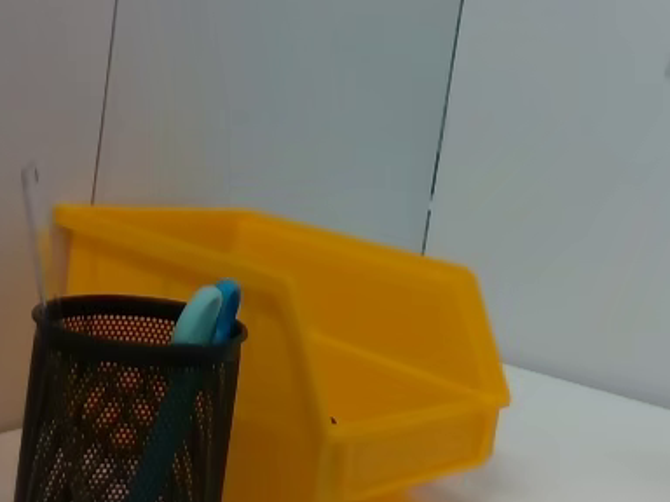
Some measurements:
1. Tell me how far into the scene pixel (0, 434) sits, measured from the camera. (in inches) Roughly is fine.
Approx. 23 in
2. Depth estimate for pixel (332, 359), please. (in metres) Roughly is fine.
Approx. 0.61 m
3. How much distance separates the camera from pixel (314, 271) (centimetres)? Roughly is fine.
Approx. 63 cm
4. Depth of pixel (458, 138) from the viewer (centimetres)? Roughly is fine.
Approx. 92 cm
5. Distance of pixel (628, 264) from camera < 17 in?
Nope
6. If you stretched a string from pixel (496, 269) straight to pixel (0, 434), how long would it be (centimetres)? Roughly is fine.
Approx. 47 cm
